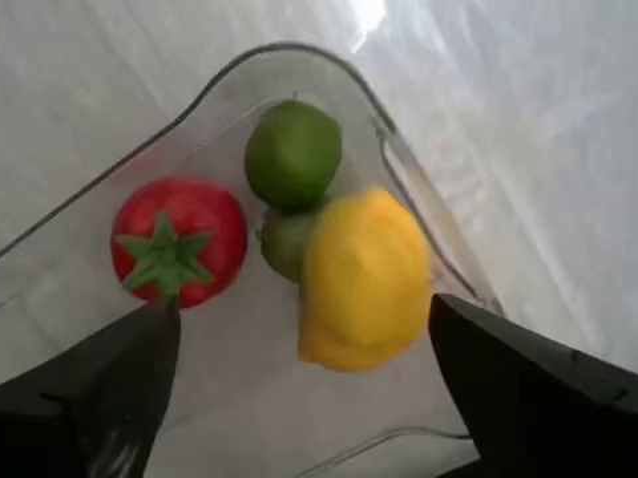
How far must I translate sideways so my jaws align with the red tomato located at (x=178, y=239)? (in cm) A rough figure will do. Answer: left 5
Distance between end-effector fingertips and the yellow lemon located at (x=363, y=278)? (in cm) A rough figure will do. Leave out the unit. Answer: 8
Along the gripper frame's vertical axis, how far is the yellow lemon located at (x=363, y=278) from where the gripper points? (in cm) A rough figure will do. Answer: down 2
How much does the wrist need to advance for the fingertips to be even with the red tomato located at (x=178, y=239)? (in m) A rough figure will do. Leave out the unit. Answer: 0.08
